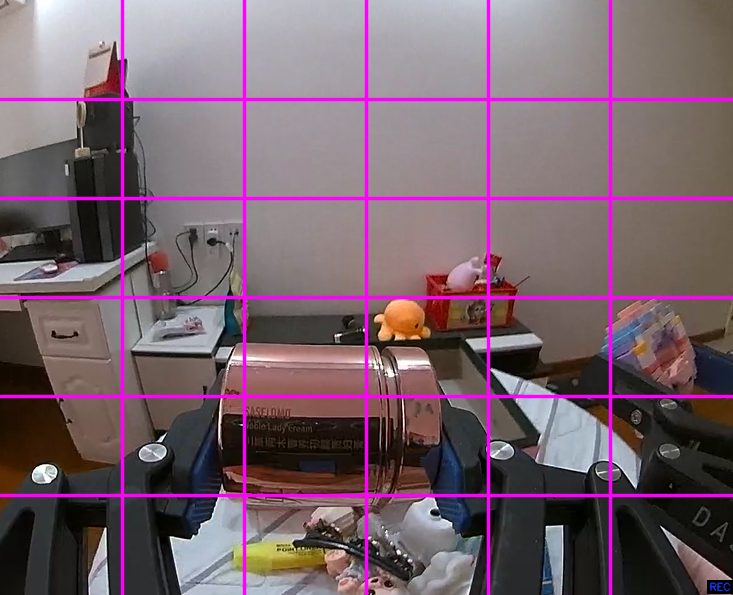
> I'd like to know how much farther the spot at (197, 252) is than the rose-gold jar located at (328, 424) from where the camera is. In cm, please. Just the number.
130
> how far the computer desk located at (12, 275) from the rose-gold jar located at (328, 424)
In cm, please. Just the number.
143
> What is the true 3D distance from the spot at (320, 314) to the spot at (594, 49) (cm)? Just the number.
185
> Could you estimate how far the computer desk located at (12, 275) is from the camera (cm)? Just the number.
89
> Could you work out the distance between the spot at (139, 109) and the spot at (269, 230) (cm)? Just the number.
74
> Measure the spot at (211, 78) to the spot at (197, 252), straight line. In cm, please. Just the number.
69
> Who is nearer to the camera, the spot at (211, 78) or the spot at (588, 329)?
spot at (211, 78)
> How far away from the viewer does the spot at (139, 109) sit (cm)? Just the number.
119
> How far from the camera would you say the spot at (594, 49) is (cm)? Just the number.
136
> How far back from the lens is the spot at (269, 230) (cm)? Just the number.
142
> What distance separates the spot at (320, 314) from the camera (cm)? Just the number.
156
